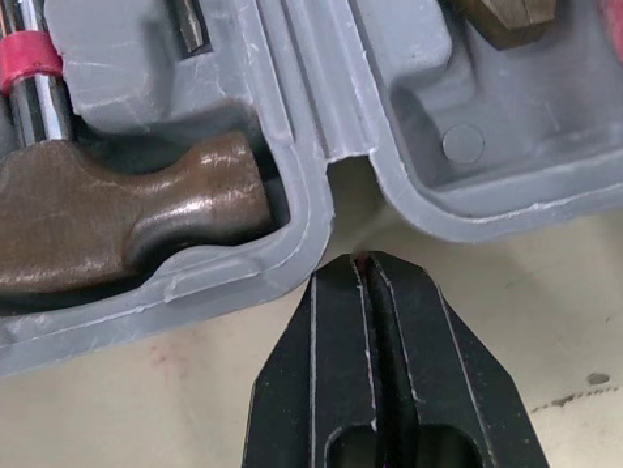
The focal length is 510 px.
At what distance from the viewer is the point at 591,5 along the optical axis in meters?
0.094

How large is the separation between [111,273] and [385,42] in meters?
0.063

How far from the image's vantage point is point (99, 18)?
3.78 inches

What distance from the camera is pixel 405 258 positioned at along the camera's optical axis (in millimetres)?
100

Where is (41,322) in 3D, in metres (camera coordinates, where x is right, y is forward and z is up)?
(-0.045, 0.085, -0.015)

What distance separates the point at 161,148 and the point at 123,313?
33 mm

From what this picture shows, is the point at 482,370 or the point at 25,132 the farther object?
the point at 25,132

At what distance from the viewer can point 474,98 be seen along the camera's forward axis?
9.3 cm

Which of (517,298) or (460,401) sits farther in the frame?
(517,298)

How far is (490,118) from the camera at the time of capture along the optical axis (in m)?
0.093

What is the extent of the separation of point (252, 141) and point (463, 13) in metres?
0.046

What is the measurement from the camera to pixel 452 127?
0.305 feet

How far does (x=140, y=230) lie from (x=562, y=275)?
80 millimetres

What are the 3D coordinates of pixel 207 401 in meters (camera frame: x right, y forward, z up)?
(-0.021, 0.102, -0.033)

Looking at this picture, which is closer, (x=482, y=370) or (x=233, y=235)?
(x=482, y=370)

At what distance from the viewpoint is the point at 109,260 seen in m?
0.086

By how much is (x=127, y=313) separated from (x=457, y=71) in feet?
0.237

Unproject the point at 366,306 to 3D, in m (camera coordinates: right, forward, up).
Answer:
(0.009, 0.081, -0.011)

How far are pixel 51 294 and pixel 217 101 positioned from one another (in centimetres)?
4.6

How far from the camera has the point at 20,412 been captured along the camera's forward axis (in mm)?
103

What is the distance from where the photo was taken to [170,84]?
96 millimetres
